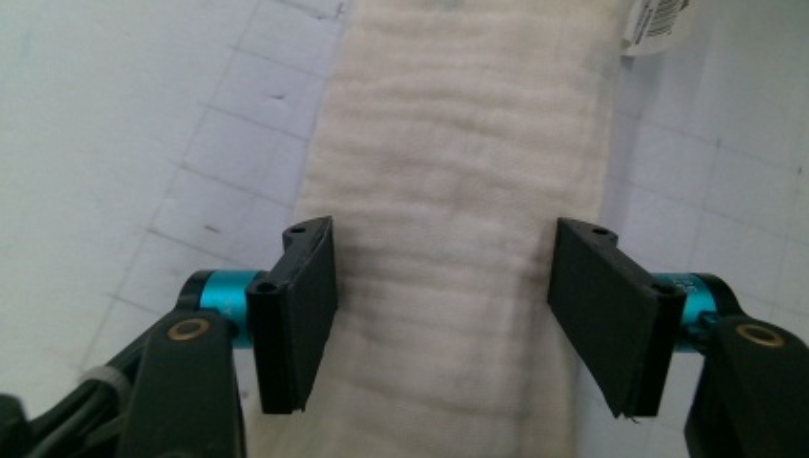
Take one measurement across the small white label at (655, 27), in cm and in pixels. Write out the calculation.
Real size ≈ 1.8 cm
Edge pixels: (626, 27), (689, 27)
Size in pixels = 689 - 626 = 63 px
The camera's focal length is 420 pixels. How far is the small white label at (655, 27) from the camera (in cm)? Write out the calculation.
Distance from the camera = focal length * real size / size in pixels = 420 * 1.8 / 63 = 12.0 cm
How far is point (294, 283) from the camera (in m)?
0.068
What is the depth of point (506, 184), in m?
0.110
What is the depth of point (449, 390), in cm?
9.1
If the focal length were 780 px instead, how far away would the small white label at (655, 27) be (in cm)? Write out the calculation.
Distance from the camera = focal length * real size / size in pixels = 780 * 1.8 / 63 = 22.3 cm
